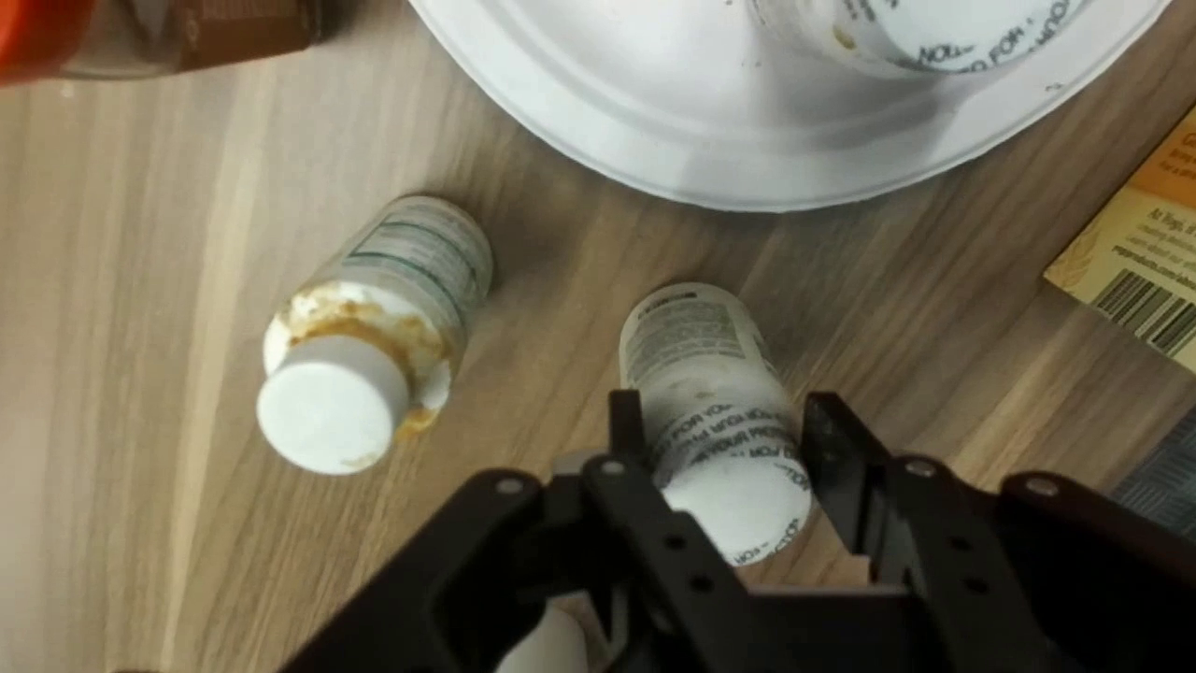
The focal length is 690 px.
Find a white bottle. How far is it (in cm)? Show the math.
Position in the image: (367, 333)
Opposite edges: (314, 275), (443, 404)
Size in pixels = sqrt((443 - 314)^2 + (404 - 275)^2) = 182 px
Real size: about 3.9 cm
Depth = focal length * real size / size in pixels = 690 * 3.9 / 182 = 14.8 cm
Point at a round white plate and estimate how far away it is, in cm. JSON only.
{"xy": [733, 124], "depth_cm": 18.8}
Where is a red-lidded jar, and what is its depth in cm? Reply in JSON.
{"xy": [68, 38], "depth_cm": 10.1}
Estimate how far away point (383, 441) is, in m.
0.14
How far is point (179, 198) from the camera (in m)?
0.21
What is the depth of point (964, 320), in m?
0.23
